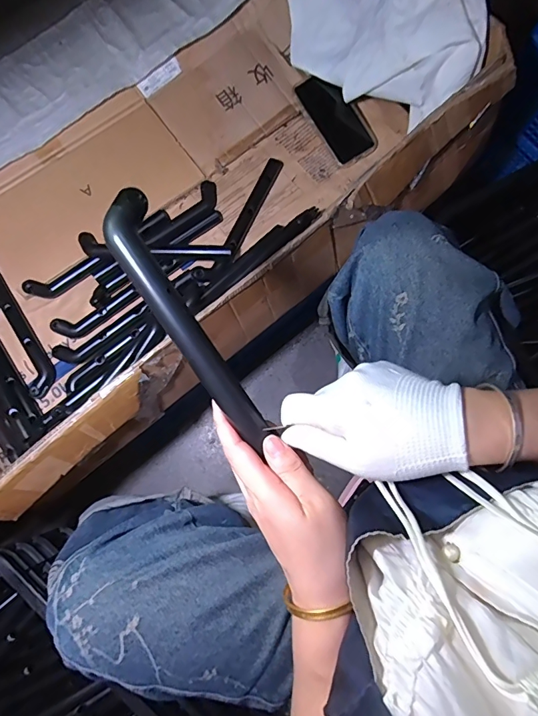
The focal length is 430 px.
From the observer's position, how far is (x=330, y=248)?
0.665 meters

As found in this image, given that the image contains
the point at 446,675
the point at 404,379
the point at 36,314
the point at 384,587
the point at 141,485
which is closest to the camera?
the point at 446,675

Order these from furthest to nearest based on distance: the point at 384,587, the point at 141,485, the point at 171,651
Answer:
the point at 141,485 > the point at 171,651 > the point at 384,587

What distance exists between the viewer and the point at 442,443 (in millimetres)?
276

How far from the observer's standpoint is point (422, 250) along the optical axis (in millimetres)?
450

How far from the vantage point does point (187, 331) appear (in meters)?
0.310

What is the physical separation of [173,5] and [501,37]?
0.500 m

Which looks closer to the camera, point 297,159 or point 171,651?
point 171,651

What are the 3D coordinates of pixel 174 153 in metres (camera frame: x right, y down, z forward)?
(-0.158, -0.343, 0.727)

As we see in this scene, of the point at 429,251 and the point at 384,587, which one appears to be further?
the point at 429,251

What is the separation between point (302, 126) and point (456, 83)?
0.242m

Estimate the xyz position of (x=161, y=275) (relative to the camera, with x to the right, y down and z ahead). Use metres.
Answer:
(-0.075, -0.058, 0.305)

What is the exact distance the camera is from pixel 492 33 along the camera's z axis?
22.75 inches

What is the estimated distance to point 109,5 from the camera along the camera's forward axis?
2.282 ft

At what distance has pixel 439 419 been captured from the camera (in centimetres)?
28.0

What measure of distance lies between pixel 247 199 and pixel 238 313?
233 millimetres

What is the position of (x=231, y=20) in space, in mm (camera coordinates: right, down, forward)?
(-63, -568, 729)

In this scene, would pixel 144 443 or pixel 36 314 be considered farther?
pixel 144 443

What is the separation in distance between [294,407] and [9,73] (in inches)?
29.56

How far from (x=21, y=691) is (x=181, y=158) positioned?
2.770ft

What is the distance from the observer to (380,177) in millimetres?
579

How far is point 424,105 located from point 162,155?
1.369 feet

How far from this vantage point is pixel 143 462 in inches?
34.91
